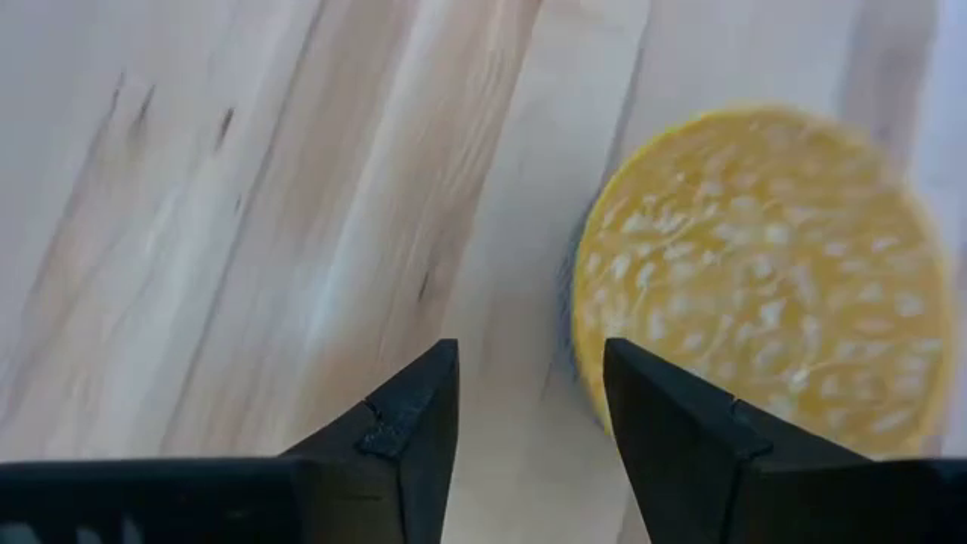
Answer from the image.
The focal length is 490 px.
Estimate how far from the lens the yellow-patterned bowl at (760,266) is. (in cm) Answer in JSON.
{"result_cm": 18.3}
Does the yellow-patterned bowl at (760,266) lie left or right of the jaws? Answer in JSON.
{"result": "right"}
